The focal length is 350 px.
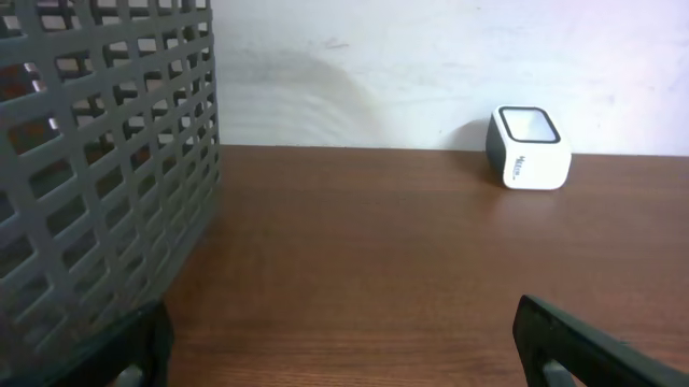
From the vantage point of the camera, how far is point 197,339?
291mm

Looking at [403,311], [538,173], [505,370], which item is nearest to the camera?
[505,370]

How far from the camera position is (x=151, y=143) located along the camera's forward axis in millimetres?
256

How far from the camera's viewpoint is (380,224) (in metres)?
0.437

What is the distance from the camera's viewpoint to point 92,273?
21.7 centimetres

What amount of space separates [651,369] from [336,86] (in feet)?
1.880

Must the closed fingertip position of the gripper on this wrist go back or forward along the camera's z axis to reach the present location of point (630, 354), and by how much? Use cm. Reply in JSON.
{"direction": "back", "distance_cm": 2.9}

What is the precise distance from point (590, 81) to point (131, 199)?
25.46 inches

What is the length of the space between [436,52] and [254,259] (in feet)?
1.374

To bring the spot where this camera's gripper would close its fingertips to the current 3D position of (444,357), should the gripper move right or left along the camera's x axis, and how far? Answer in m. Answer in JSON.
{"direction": "right", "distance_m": 0.079}

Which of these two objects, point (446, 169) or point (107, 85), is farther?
point (446, 169)

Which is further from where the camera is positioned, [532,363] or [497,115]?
[497,115]

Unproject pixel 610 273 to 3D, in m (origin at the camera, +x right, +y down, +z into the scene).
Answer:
(0.278, 0.082, 0.363)

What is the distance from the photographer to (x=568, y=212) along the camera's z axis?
1.517 ft

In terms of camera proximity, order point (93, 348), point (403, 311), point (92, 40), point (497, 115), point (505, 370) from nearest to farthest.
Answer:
point (93, 348)
point (92, 40)
point (505, 370)
point (403, 311)
point (497, 115)

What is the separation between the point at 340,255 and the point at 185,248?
160 mm

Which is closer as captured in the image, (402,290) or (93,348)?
(93,348)

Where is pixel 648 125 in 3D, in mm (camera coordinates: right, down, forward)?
(502, -117, 574)

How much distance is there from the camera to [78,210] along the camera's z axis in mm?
206

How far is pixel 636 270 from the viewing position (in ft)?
1.207

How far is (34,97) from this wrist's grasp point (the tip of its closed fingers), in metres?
0.174

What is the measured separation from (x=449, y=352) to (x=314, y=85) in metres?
0.460

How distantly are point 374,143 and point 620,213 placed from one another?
1.243ft

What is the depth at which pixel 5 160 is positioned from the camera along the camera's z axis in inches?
5.85

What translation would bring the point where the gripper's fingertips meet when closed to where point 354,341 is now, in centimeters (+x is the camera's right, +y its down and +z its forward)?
(0.8, 8.8, 19.5)

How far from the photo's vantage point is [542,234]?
0.420 meters

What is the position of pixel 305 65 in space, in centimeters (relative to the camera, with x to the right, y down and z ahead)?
(-6.8, -21.5, 57.5)
